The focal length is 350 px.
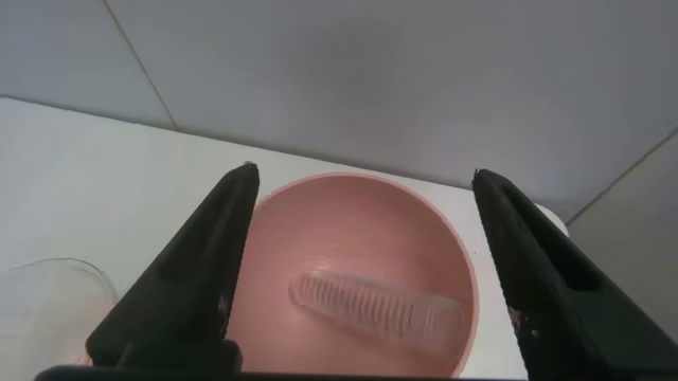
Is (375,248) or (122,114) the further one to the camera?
(122,114)

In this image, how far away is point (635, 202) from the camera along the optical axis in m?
0.277

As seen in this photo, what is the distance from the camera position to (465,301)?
19.0 centimetres

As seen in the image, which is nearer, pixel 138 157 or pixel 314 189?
pixel 314 189

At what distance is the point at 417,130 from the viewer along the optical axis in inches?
10.88

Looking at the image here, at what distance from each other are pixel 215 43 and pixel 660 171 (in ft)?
1.116

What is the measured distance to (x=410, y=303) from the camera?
229 mm

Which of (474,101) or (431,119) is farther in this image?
(431,119)

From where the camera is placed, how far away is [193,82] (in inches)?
11.74

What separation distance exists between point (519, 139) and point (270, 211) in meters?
0.190

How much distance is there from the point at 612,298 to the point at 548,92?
0.189 m

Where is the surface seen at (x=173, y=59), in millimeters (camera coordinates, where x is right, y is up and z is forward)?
(-135, 111, 282)

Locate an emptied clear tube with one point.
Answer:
[372,305]

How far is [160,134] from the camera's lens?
35.7cm

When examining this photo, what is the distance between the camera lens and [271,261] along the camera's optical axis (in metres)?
0.239

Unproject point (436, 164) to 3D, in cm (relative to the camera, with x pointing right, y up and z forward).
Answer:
(8.8, 2.6, 30.2)

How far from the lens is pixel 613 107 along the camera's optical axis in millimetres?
217

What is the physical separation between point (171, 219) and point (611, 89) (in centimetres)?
33.8
